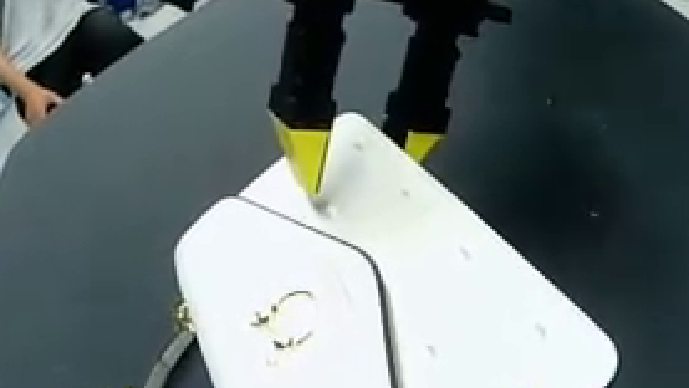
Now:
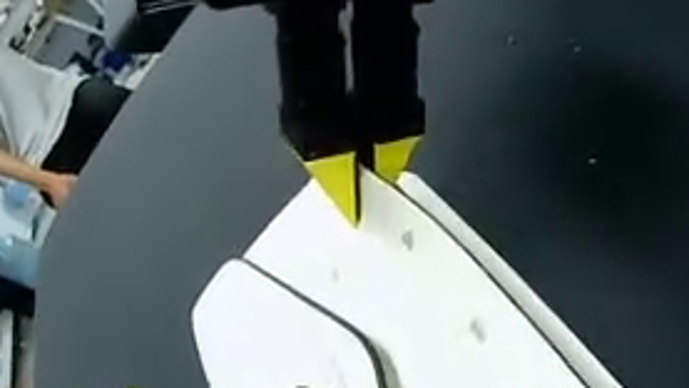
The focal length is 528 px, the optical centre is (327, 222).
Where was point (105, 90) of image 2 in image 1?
[113, 26]
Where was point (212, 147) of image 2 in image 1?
[231, 104]
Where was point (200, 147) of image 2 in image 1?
[217, 101]
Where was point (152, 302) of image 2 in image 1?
[129, 223]
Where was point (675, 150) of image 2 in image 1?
[650, 224]
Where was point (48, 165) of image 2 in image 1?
[33, 75]
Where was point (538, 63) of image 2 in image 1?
[557, 126]
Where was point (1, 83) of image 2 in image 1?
out of view
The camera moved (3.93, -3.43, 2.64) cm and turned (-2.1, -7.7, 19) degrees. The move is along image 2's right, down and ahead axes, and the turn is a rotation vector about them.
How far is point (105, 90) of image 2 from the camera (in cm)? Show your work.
Match in image 1: (113, 26)
Lens distortion: too large to triangulate
Depth ~ 141.5 cm
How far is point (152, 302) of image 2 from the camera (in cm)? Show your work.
Match in image 1: (129, 223)
Lens distortion: too large to triangulate
Depth ~ 40.5 cm
